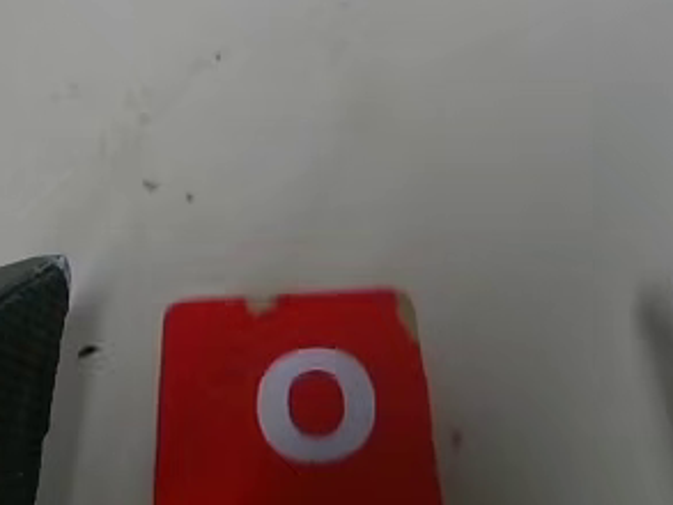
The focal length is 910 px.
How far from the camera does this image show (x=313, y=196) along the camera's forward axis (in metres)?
0.120

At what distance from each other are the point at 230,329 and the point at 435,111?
4.8 cm

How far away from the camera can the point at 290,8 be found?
0.142 meters

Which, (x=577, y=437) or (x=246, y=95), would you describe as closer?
(x=577, y=437)

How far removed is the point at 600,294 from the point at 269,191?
0.144 feet

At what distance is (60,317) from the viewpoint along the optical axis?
0.101m

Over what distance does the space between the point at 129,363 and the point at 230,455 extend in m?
0.022

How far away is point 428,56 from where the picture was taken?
0.135 metres

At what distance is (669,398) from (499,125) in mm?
43

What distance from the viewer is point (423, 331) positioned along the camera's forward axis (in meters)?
0.108

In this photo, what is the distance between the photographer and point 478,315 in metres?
0.109

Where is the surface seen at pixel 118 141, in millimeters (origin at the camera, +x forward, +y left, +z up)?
(127, 31, 16)

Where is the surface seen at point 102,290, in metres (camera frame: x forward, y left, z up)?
(0.112, 0.029, -0.005)

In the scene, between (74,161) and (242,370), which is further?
(74,161)

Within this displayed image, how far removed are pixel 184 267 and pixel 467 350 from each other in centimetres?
3.6

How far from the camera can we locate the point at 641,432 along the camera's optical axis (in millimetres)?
101

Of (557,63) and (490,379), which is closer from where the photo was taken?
(490,379)

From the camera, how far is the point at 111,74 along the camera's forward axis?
0.442 feet

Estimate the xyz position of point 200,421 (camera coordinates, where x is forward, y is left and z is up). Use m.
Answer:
(0.093, 0.014, -0.017)

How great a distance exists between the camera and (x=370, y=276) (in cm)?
11.3

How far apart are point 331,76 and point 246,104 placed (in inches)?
0.53
